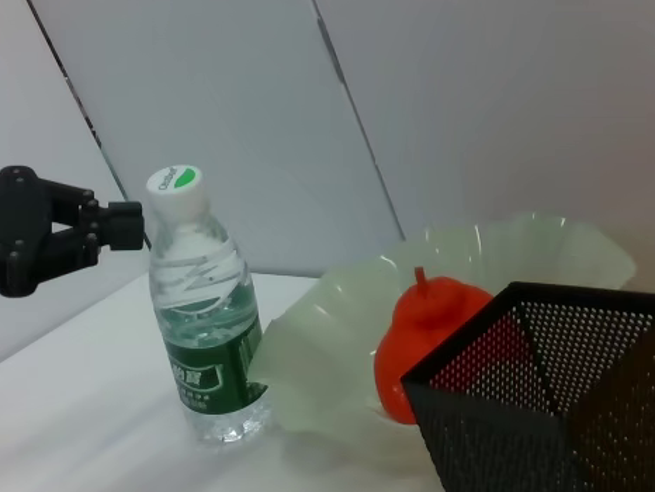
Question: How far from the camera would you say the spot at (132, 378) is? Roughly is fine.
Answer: around 0.70m

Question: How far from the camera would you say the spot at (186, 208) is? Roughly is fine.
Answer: around 0.47m

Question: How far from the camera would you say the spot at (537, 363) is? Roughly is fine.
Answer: around 0.35m

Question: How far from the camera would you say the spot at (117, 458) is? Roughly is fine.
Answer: around 0.58m

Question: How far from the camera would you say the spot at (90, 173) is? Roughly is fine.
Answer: around 0.92m

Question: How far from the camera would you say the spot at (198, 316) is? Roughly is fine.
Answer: around 0.49m

